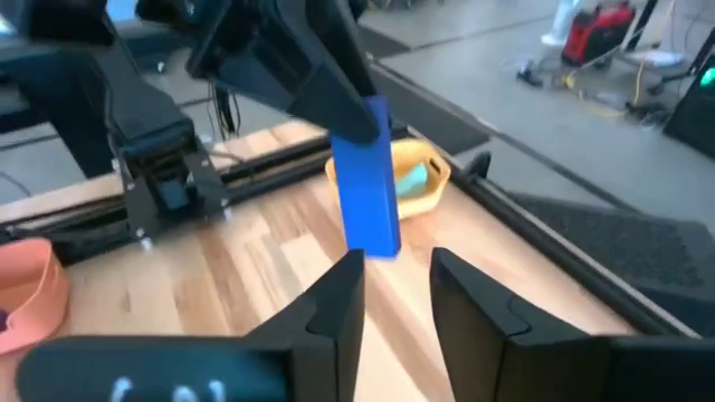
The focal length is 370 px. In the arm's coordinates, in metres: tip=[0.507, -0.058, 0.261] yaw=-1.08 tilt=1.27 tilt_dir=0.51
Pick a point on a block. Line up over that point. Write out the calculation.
Block: at (369, 183)
Spot straight below the gripper: below the image
Gap right in the image ≈ -0.009 m
Gap up in the image ≈ 0.070 m
Image right, in the arm's axes = (cos(yaw), sin(yaw)) = (cos(-1.08), sin(-1.08)) = (0.471, -0.882)
Image up, in the arm's axes = (-sin(yaw), cos(yaw)) = (0.882, 0.471)
Move = gap right × image right + gap up × image up = -0.009 × (0.471, -0.882) + 0.070 × (0.882, 0.471) = (0.058, 0.041) m
Target = tip + move = (0.507, -0.058) + (0.058, 0.041) = (0.565, -0.017) m
Length of the move = √(0.058² + 0.041²) = 0.071 m
Lined up to begin with (within 0.02 m)? 0.071 ≥ 0.02, so no
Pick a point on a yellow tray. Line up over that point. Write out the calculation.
Yellow tray: at (439, 178)
Spot straight below the gripper: below the image
Gap right in the image ≈ 0.080 m
Gap up in the image ≈ 0.341 m
Image right, in the arm's axes = (cos(yaw), sin(yaw)) = (cos(-1.08), sin(-1.08)) = (0.471, -0.882)
Image up, in the arm's axes = (-sin(yaw), cos(yaw)) = (0.882, 0.471)
Move = gap right × image right + gap up × image up = 0.080 × (0.471, -0.882) + 0.341 × (0.882, 0.471) = (0.338, 0.090) m
Target = tip + move = (0.507, -0.058) + (0.338, 0.090) = (0.845, 0.032) m
Length of the move = √(0.338² + 0.090²) = 0.350 m
Lined up to begin with (within 0.02 m)? 0.350 ≥ 0.02, so no
